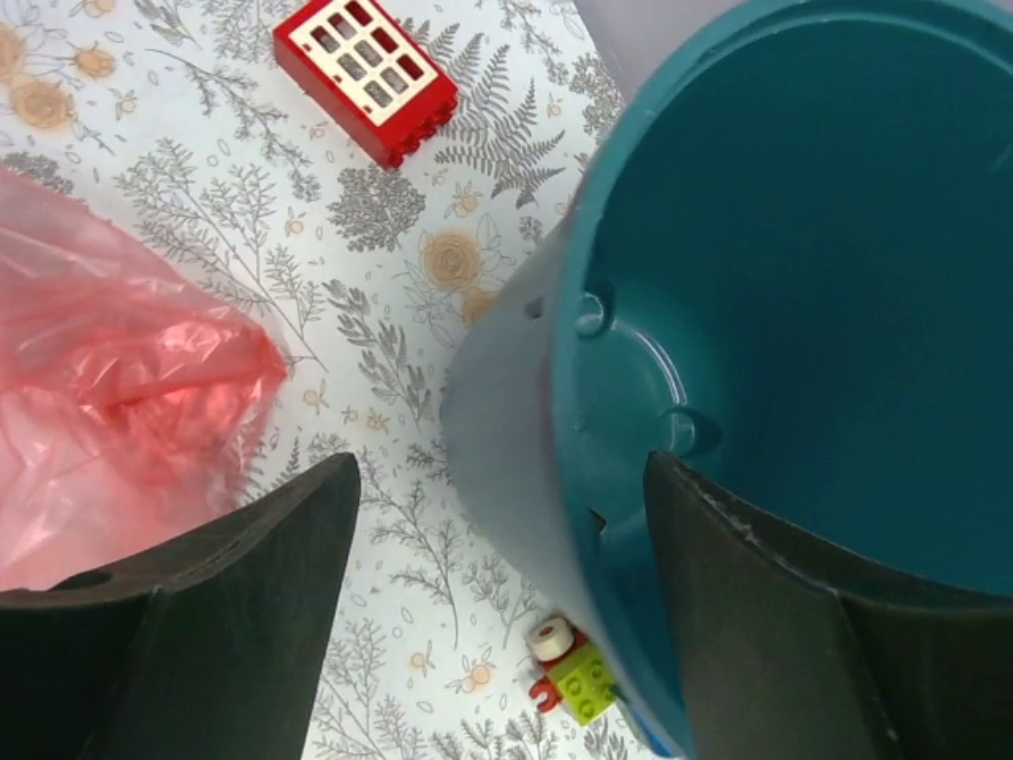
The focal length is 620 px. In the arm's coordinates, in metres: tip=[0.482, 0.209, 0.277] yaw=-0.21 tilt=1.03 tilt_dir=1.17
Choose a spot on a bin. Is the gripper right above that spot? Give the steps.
Bin: at (765, 300)
Going straight down, the gripper lands at: (383, 468)
Error right in the picture ≈ 0.183 m
Error up in the picture ≈ 0.090 m
Picture right, in the arm's axes = (cos(yaw), sin(yaw)) = (cos(-0.21), sin(-0.21)) = (0.978, -0.208)
Picture up, in the arm's axes = (-sin(yaw), cos(yaw)) = (0.208, 0.978)
Move = error right · picture right + error up · picture up = 0.183 · (0.978, -0.208) + 0.090 · (0.208, 0.978) = (0.198, 0.050) m
Goal = tip + move = (0.482, 0.209) + (0.198, 0.050) = (0.680, 0.259) m
Length of the move = √(0.198² + 0.050²) = 0.204 m
Lined up (within 0.02 m)? 0.204 ≥ 0.02, so no
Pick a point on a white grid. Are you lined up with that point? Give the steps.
White grid: at (325, 62)
Going straight down, the gripper lands at: (383, 468)
Error right in the picture ≈ -0.048 m
Error up in the picture ≈ 0.240 m
Picture right, in the arm's axes = (cos(yaw), sin(yaw)) = (cos(-0.21), sin(-0.21)) = (0.978, -0.208)
Picture up, in the arm's axes = (-sin(yaw), cos(yaw)) = (0.208, 0.978)
Move = error right · picture right + error up · picture up = -0.048 · (0.978, -0.208) + 0.240 · (0.208, 0.978) = (0.003, 0.245) m
Goal = tip + move = (0.482, 0.209) + (0.003, 0.245) = (0.485, 0.454) m
Length of the move = √(0.003² + 0.245²) = 0.245 m
Lined up (within 0.02 m)? 0.245 ≥ 0.02, so no
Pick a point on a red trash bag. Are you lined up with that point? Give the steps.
Red trash bag: at (138, 383)
Going straight down, the gripper lands at: (383, 468)
Error right in the picture ≈ -0.132 m
Error up in the picture ≈ 0.042 m
Picture right, in the arm's axes = (cos(yaw), sin(yaw)) = (cos(-0.21), sin(-0.21)) = (0.978, -0.208)
Picture up, in the arm's axes = (-sin(yaw), cos(yaw)) = (0.208, 0.978)
Move = error right · picture right + error up · picture up = -0.132 · (0.978, -0.208) + 0.042 · (0.208, 0.978) = (-0.120, 0.069) m
Goal = tip + move = (0.482, 0.209) + (-0.120, 0.069) = (0.362, 0.278) m
Length of the move = √((-0.120)² + 0.069²) = 0.138 m
Lined up (within 0.02 m)? 0.138 ≥ 0.02, so no
